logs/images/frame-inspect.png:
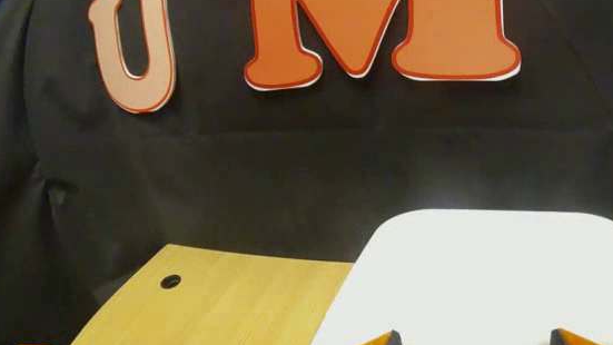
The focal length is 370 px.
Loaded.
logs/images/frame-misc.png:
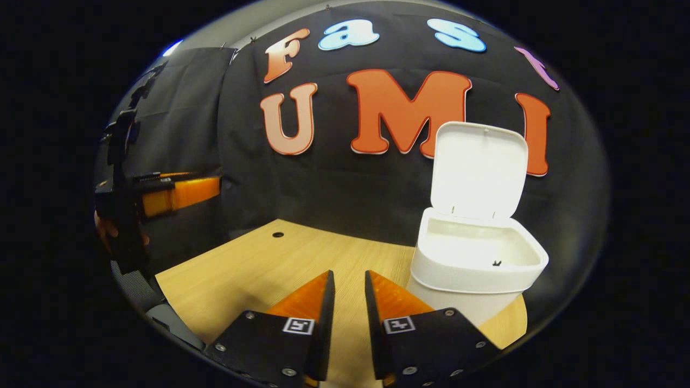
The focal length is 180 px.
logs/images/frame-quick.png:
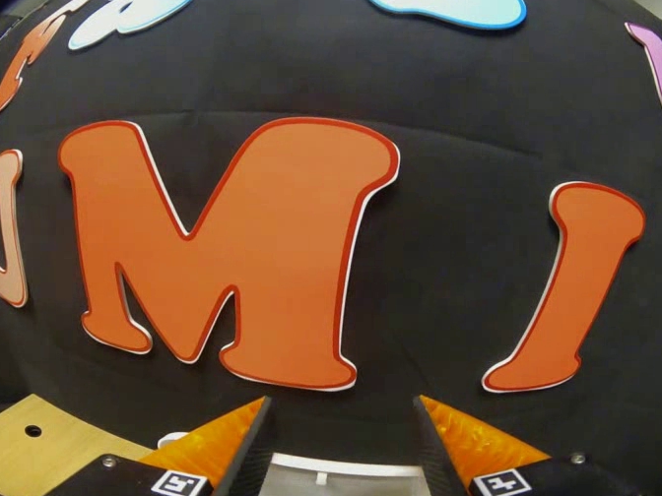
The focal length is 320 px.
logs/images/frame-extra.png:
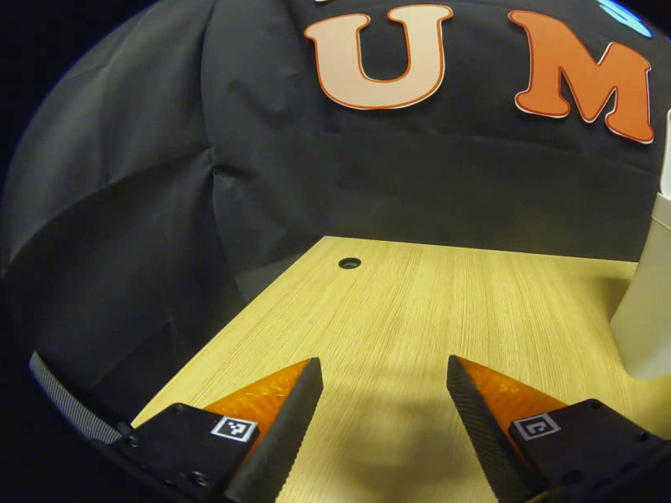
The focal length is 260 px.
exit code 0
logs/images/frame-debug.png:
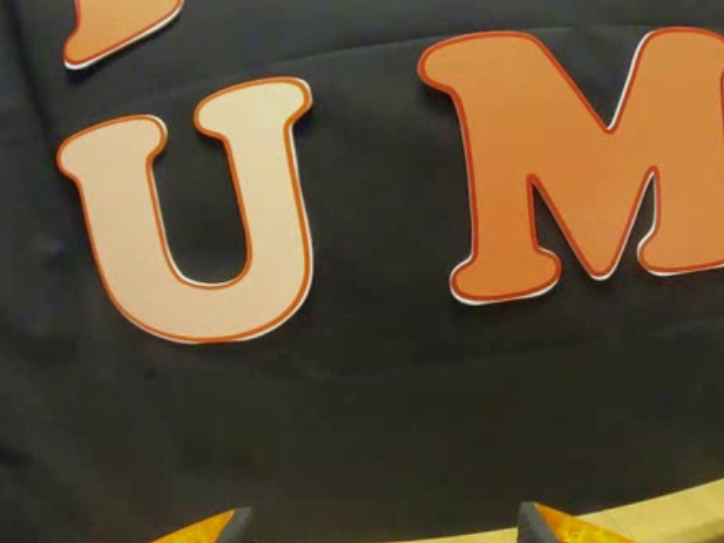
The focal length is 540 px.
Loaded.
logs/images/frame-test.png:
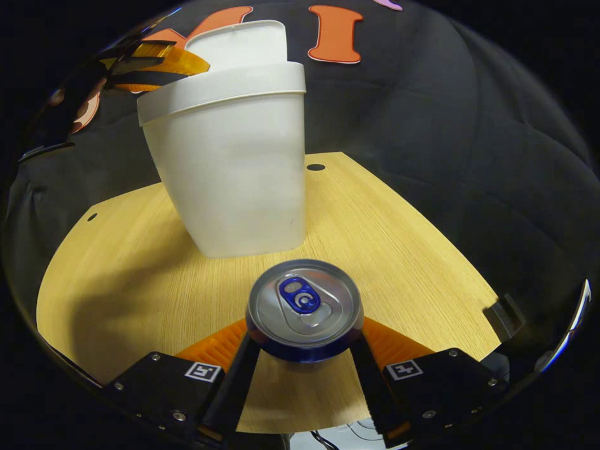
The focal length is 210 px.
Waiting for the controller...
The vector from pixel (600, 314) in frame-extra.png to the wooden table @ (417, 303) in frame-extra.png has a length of 355 mm.
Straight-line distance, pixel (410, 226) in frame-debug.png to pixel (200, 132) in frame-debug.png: 258 mm.
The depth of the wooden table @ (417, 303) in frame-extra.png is 397 mm.
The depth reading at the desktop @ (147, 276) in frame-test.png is 251 mm.
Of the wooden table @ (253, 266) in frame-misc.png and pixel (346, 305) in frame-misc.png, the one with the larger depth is the wooden table @ (253, 266) in frame-misc.png.
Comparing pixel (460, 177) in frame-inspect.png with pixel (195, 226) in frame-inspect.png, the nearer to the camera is pixel (460, 177) in frame-inspect.png.
